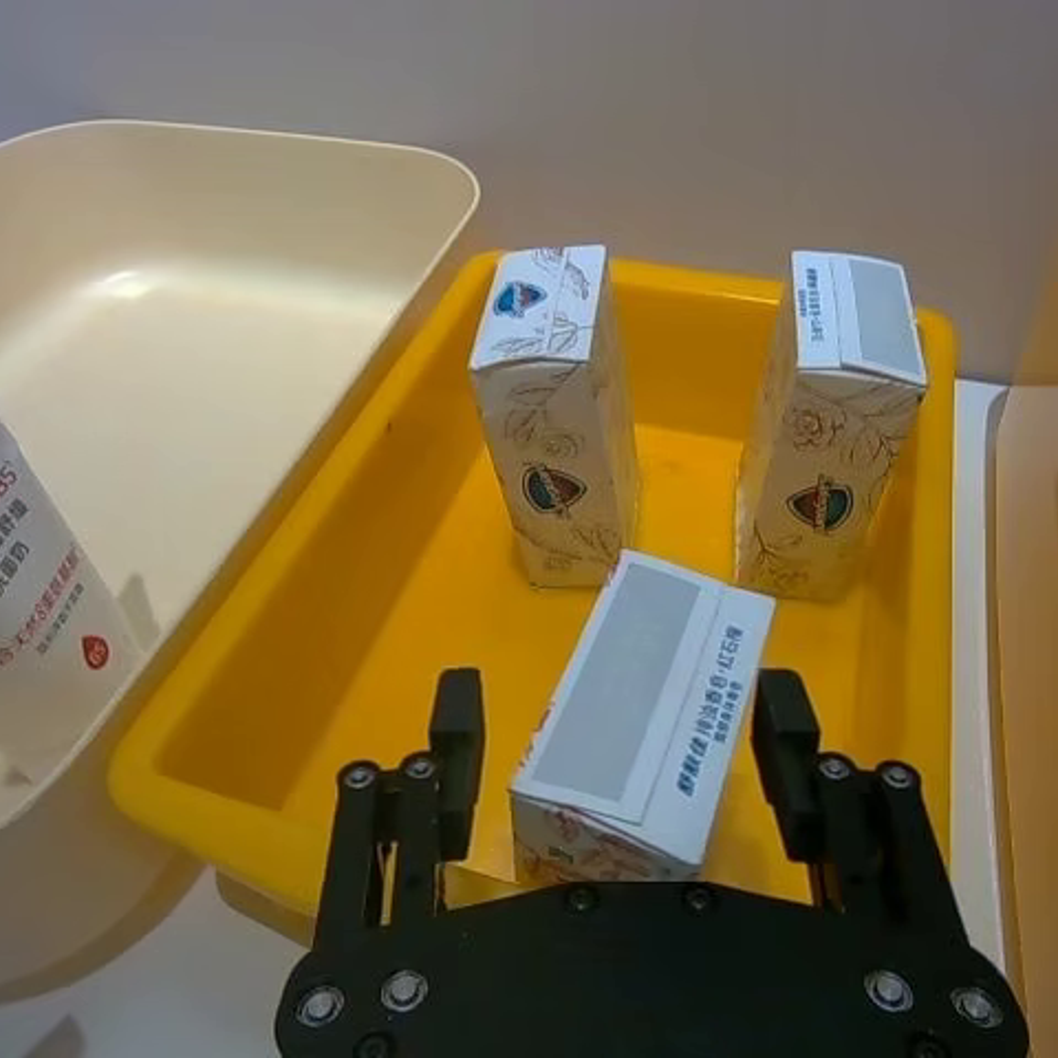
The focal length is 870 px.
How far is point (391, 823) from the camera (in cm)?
14.6
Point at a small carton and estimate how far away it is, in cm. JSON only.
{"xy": [845, 375], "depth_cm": 23.1}
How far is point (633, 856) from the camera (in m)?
0.150
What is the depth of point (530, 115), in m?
0.365
